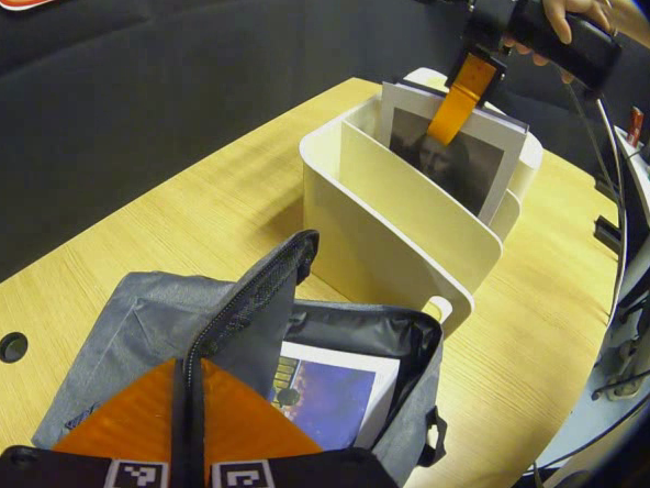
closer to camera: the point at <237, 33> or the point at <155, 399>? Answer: The point at <155, 399>
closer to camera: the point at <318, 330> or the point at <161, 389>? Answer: The point at <161, 389>
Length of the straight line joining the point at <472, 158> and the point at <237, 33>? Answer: 41.2 cm
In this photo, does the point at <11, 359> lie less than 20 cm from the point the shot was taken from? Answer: No
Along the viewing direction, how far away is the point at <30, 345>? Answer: 32.9 cm
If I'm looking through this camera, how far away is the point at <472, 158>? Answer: 34.5 cm
